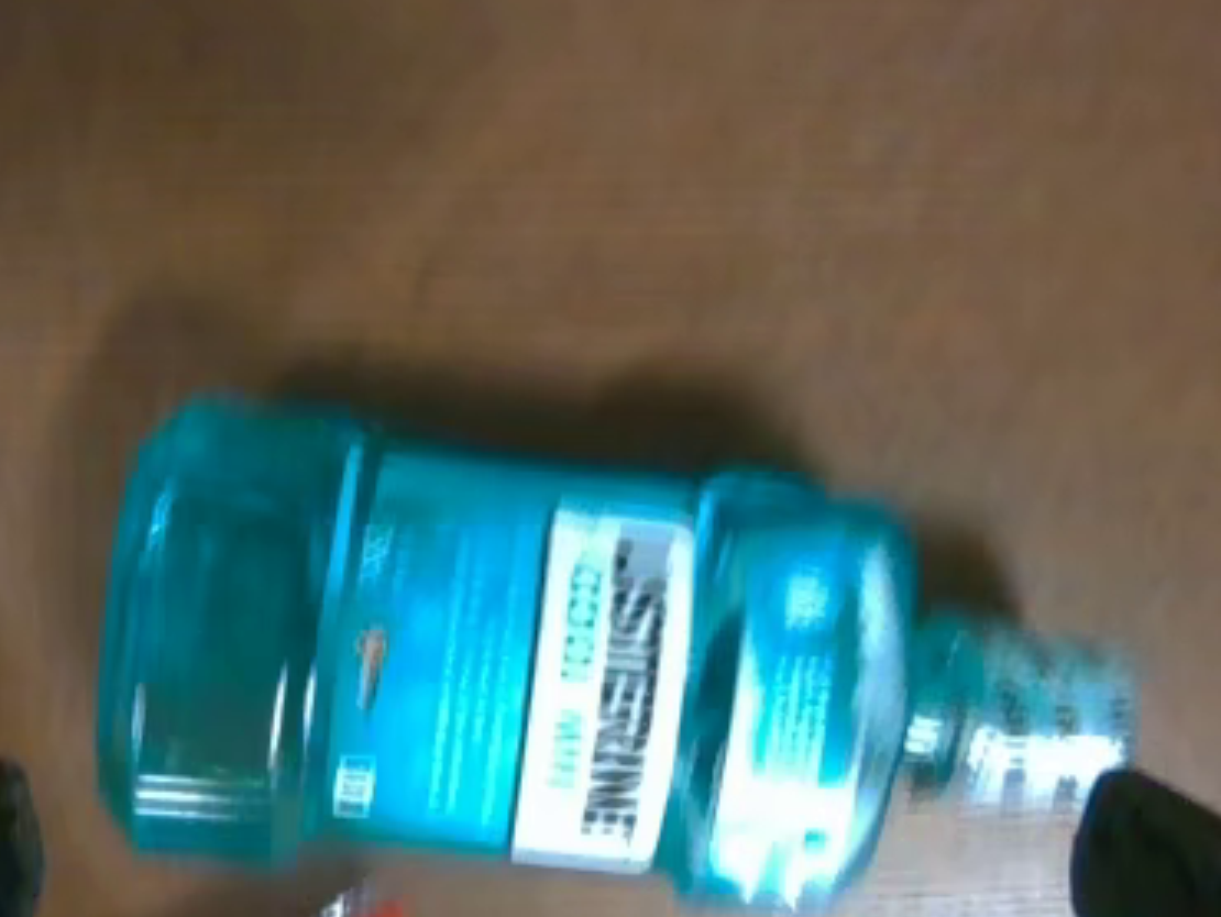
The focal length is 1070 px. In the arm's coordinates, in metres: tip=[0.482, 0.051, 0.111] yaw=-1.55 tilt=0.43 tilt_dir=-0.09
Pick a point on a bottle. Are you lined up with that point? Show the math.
Bottle: at (529, 661)
Spot straight below the gripper: (528, 647)
Error right in the image ≈ 0.000 m
Error up in the image ≈ -0.002 m
Image right, in the arm's axes = (cos(yaw), sin(yaw)) = (cos(-1.55), sin(-1.55)) = (0.021, -1.000)
Image up, in the arm's axes = (-sin(yaw), cos(yaw)) = (1.000, 0.021)
Move = error right * image right + error up * image up = 0.000 * (0.021, -1.000) + (-0.002) * (1.000, 0.021) = (-0.002, 0.000) m
Goal = tip + move = (0.482, 0.051) + (-0.002, 0.000) = (0.480, 0.051) m
Distance to move = sqrt((-0.002)^2 + 0.000^2) = 0.002 m
Lined up (within 0.02 m)? 0.002 < 0.02, so yes
